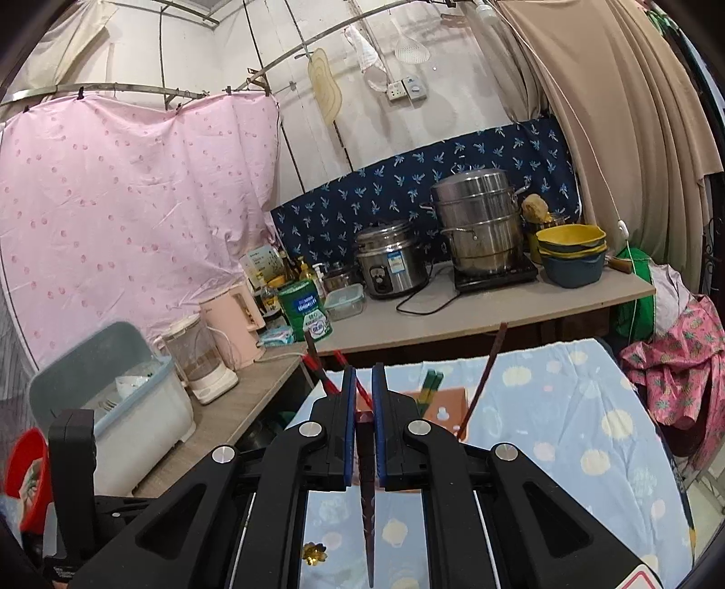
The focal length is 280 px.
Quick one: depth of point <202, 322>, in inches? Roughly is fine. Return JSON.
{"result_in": 29}
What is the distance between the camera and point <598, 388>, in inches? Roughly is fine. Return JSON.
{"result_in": 14}
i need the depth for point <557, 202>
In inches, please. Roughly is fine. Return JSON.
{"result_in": 34}
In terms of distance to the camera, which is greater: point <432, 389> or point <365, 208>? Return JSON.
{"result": "point <365, 208>"}
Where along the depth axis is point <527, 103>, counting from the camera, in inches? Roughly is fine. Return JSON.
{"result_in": 32}
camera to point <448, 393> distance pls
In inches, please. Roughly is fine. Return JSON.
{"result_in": 13}
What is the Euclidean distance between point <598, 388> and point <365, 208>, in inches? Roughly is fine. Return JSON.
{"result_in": 44}
